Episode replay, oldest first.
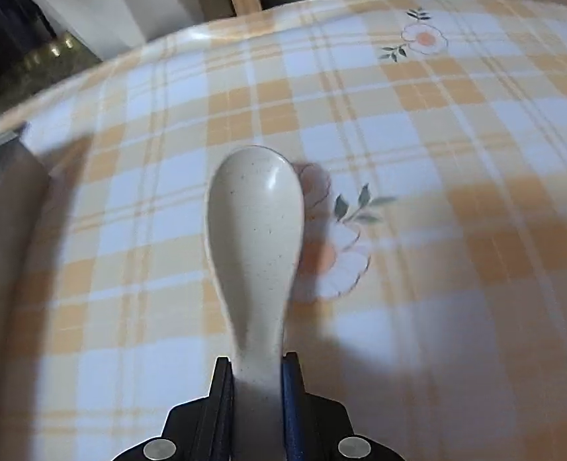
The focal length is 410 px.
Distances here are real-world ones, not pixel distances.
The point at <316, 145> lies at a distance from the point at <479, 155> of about 3.1 inches.
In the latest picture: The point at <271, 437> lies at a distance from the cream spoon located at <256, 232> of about 2.8 inches.
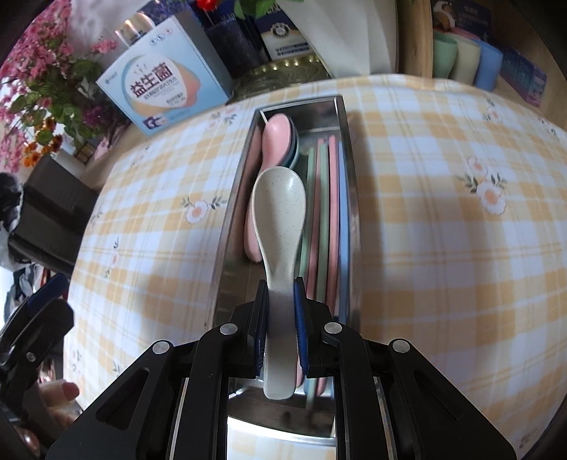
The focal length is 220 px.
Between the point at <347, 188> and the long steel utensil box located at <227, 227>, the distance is 3.5 inches.
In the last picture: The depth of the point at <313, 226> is 7.0 inches.
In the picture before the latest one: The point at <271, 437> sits 4.0 inches from the camera.
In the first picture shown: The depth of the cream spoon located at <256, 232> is 5.8 inches.
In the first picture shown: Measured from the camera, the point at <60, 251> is 7.4 inches away.
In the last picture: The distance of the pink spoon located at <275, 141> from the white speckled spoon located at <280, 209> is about 3.7 inches.
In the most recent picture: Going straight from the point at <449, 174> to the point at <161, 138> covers 18.7 inches.
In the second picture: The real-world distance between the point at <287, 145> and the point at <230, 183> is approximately 3.1 inches.
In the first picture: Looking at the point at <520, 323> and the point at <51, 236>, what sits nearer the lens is the point at <520, 323>.
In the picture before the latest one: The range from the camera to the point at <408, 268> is 5.8 inches.
